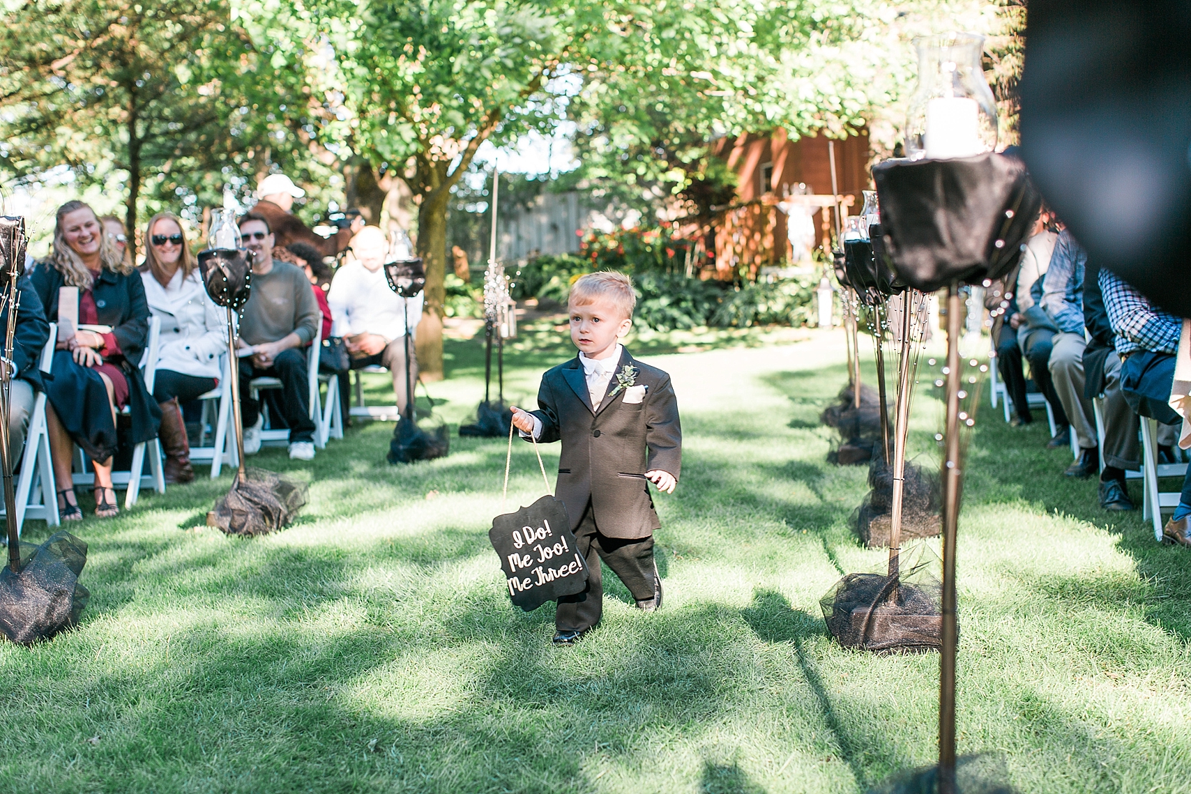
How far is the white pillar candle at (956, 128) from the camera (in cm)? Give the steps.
Opposite edges: (953, 96), (953, 157)
Real size ≈ 11.6 cm
Apparent size = 157 − 96 = 61 px
Focal length ≈ 950 px
Distance from the camera = focal length × real size / apparent size = 950 × 11.6 / 61 = 180.7 cm
